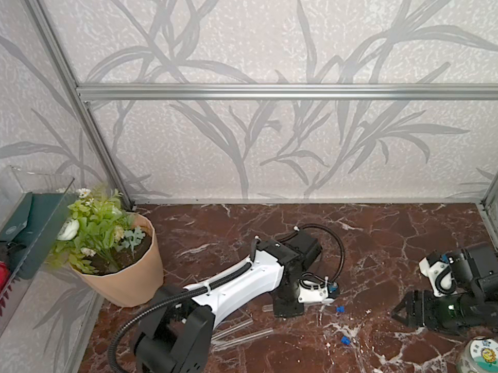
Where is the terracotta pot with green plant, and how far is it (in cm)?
(116, 254), 95.4 cm
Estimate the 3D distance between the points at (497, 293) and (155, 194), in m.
1.060
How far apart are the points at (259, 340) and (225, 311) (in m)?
0.398
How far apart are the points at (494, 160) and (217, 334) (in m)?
0.955
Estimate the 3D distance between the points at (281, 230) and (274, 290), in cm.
41.6
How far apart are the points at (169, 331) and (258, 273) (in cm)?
15.9
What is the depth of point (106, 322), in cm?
96.3
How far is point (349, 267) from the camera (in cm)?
106.7
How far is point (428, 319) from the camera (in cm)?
64.0
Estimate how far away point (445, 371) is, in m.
0.884
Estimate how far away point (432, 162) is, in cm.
117.0
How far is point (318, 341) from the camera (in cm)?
93.1
